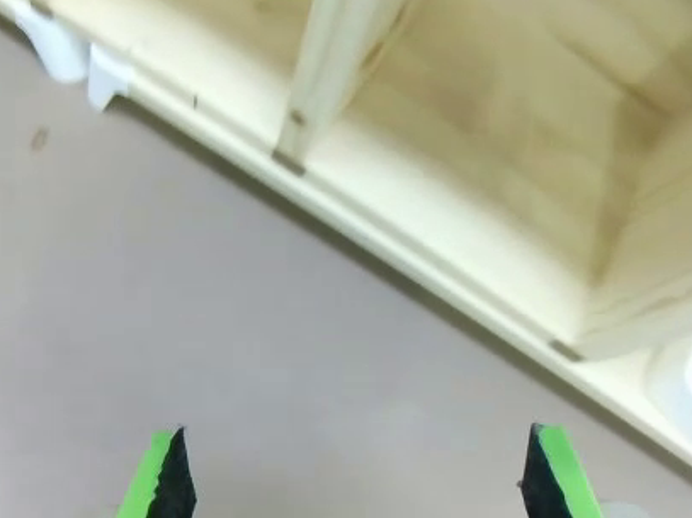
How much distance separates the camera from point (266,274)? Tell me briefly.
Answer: 14.7 inches or so.
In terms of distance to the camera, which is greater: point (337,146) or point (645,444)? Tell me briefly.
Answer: Point (645,444) is deeper.
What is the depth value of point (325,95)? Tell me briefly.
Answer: 10.7 inches or so.
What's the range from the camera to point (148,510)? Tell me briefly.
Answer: It's roughly 4.1 inches from the lens.
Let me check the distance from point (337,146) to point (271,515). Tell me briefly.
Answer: About 8.3 inches.
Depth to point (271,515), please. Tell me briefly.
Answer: Estimated at 13.0 inches.
